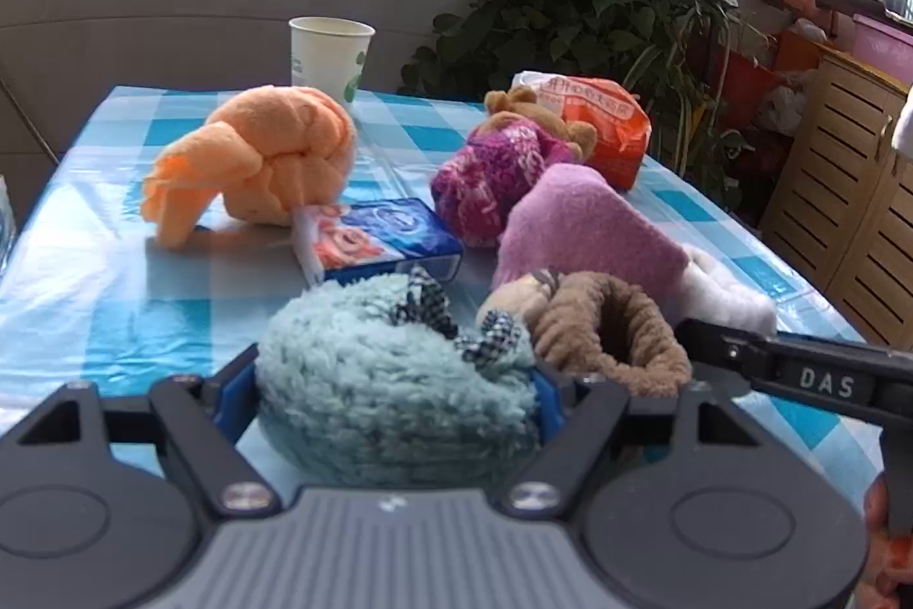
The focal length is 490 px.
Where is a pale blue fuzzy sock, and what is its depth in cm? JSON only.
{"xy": [388, 369], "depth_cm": 10.2}
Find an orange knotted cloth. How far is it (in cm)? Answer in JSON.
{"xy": [264, 160], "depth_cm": 23.1}
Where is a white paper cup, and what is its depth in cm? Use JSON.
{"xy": [329, 55], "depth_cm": 35.9}
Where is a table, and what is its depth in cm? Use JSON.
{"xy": [120, 304], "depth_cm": 18.6}
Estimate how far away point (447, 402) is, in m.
0.10
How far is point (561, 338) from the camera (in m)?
0.15
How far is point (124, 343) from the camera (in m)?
0.17
